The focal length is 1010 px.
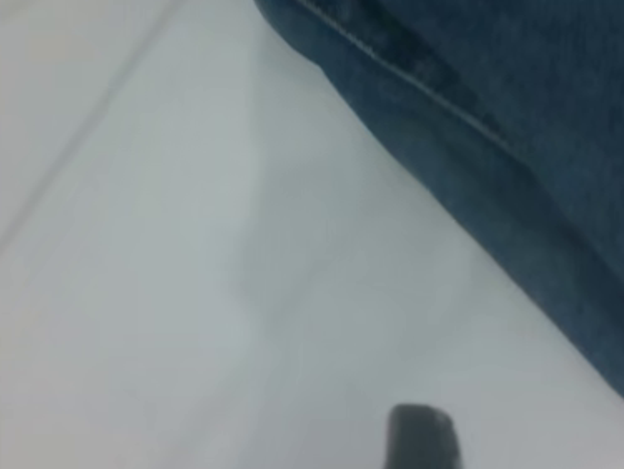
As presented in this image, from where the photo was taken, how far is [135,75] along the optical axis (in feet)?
1.370

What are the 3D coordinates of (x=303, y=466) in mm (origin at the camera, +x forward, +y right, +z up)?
(355, -3, -81)

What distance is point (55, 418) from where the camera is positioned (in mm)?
403

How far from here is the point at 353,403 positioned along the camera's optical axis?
35.2 centimetres

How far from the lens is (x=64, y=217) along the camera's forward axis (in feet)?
1.378

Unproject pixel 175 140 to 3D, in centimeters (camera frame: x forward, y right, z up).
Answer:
(40.4, -5.5, 3.8)

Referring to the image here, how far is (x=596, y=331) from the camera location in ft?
1.006

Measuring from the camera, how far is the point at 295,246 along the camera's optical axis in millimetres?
372

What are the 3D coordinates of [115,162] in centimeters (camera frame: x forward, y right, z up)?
(41.4, -8.0, 3.0)

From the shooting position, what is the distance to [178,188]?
0.398 m

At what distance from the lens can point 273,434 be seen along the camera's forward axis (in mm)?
362

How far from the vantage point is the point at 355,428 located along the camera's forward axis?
35.0cm
